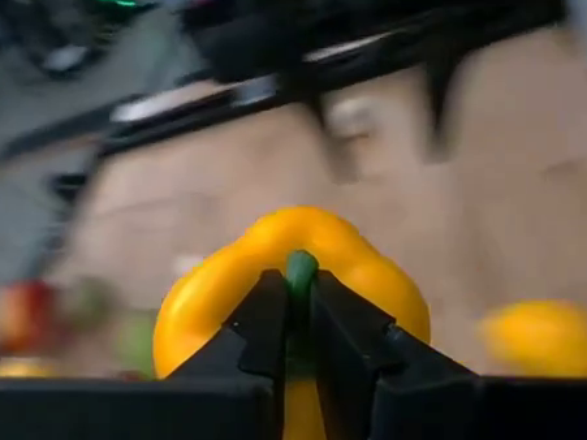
Tell me which of the spot at <51, 128> and the spot at <133, 38> is more distant from the lens. Return JSON. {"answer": "spot at <133, 38>"}
How far is the spot at <483, 206> from me, looking through this camera (centimeters)? Return JSON. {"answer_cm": 42.9}
How far off is the spot at <11, 136> from whoever took this picture (centimeters)? Return JSON. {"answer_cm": 343.7}
I want to know how far the spot at <421, 103> is from the camera. (Unit: centimeters) Return JSON. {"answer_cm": 58.9}
How far back from the lens is the spot at <331, 359> (centimeters)? Return JSON. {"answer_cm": 8.4}
